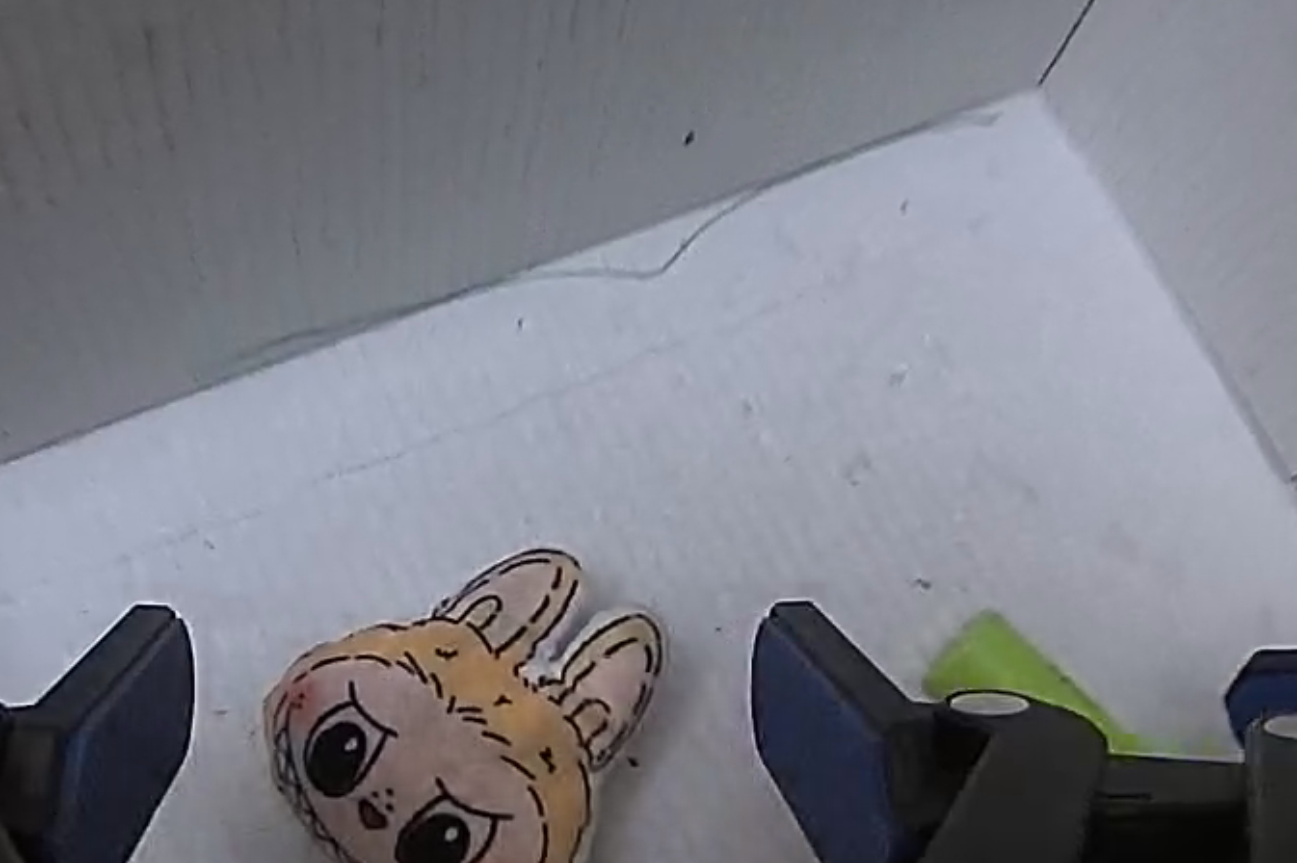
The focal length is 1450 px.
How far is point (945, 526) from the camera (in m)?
0.239
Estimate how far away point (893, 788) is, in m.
0.100
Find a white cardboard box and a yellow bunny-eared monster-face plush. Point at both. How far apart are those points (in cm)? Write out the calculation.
White cardboard box: at (453, 89), depth ~ 20.0 cm
Yellow bunny-eared monster-face plush: at (463, 783), depth ~ 18.5 cm
Offset across the image ~ 9.4 cm
Depth offset = 20.0 - 18.5 = 1.5 cm
Distance = sqrt(offset across the image**2 + depth offset**2) = sqrt(9.4**2 + 1.5**2) = 9.5 cm
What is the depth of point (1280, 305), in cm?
23.8
